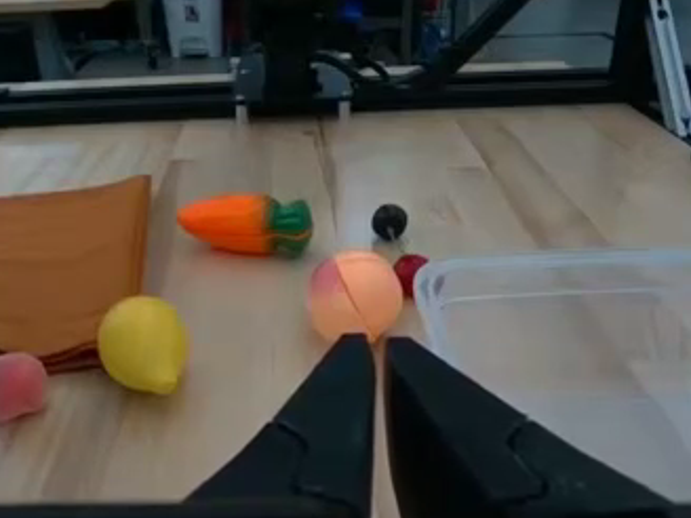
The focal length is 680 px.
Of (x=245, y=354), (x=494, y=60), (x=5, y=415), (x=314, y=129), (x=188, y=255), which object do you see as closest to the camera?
(x=5, y=415)

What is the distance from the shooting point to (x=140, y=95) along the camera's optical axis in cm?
75.6

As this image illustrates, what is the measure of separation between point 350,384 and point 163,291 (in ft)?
1.142

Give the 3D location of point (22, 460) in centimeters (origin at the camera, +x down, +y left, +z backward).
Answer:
(9.0, 14.5, -29.7)

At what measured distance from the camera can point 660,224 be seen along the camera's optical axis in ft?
1.630

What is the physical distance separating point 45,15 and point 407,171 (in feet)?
6.815

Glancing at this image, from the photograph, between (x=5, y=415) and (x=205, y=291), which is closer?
(x=5, y=415)

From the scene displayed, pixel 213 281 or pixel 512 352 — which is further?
pixel 213 281

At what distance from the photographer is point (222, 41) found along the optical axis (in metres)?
4.746

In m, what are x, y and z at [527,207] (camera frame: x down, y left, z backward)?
(-0.039, -0.137, -0.522)

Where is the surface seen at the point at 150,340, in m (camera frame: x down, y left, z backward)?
(0.039, 0.094, -0.323)

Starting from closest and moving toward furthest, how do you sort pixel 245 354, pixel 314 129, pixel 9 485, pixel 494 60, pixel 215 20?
1. pixel 9 485
2. pixel 245 354
3. pixel 314 129
4. pixel 494 60
5. pixel 215 20

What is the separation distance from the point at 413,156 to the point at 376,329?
0.290 meters

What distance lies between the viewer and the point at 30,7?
6.526 ft

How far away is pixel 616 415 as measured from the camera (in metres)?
0.322

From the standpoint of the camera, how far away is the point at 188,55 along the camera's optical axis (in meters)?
4.809

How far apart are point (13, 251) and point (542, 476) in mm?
456

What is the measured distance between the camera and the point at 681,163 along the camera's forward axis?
0.601 metres

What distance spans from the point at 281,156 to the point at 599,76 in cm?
39.3

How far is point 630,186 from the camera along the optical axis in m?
0.558

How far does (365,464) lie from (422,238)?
0.411 m

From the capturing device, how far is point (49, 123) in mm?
713

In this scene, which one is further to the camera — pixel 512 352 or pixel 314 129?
pixel 314 129
